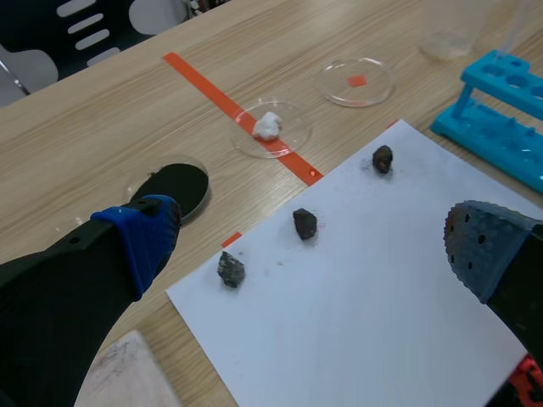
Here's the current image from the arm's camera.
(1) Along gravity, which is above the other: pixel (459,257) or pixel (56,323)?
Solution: It's pixel (56,323).
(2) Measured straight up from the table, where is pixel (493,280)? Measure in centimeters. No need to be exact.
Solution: It's 18 cm up.
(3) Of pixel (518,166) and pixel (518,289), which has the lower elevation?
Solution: Pixel (518,166) is lower.
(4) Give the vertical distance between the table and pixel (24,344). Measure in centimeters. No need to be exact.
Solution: Its height is 20 cm.
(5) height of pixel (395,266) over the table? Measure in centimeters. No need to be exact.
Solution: It's 0 cm up.
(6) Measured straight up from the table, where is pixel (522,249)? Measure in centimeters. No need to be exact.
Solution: It's 19 cm up.
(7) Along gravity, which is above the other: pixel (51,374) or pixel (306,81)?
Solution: Pixel (51,374) is higher.
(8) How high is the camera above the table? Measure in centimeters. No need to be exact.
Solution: The camera is at 26 cm.
